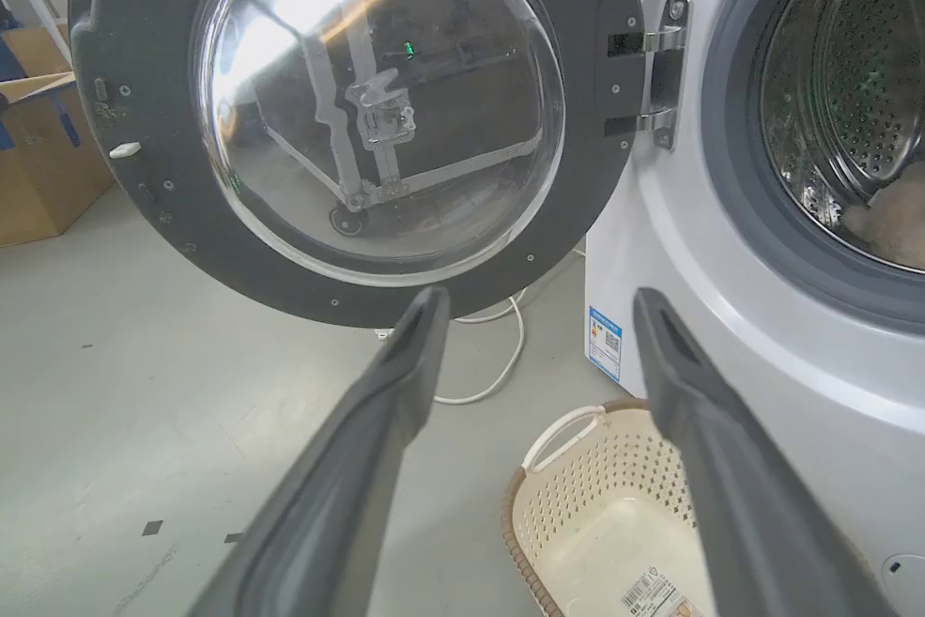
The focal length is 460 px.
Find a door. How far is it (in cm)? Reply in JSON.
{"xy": [363, 119], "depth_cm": 33.0}
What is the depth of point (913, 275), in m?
0.392
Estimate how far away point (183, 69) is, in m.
0.330
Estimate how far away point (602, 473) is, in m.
0.562
